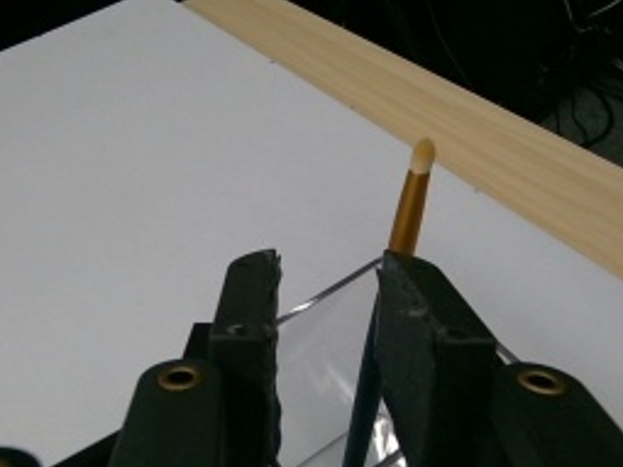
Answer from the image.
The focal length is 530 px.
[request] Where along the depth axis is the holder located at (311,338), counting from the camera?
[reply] ~6 inches
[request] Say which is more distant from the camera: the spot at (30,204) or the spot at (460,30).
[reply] the spot at (460,30)
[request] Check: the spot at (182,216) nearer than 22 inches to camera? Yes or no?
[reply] yes
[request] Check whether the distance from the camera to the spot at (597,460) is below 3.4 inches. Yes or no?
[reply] yes
